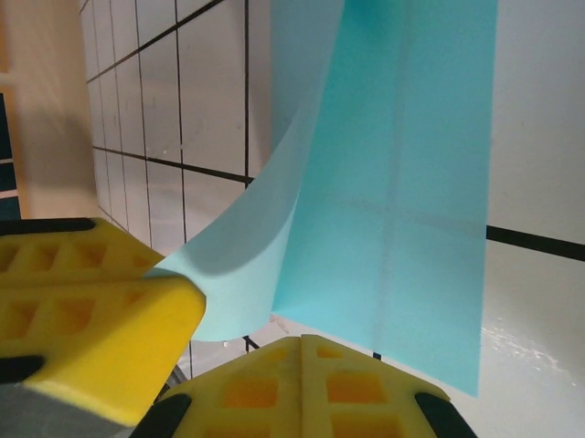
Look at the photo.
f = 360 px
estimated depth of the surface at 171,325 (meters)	0.094
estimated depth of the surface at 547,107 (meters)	0.086
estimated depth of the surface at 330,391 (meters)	0.073
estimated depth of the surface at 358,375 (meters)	0.071
